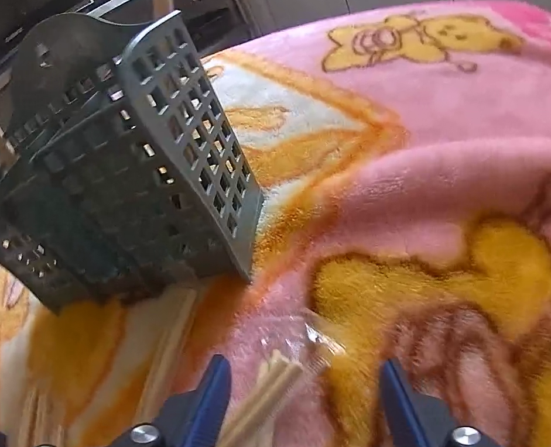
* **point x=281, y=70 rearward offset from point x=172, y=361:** 8.0 inches
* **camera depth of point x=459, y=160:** 6.5 inches
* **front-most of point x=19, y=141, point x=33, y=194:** point x=33, y=194
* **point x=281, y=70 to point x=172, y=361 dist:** 12.3 inches
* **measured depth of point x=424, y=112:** 8.8 inches
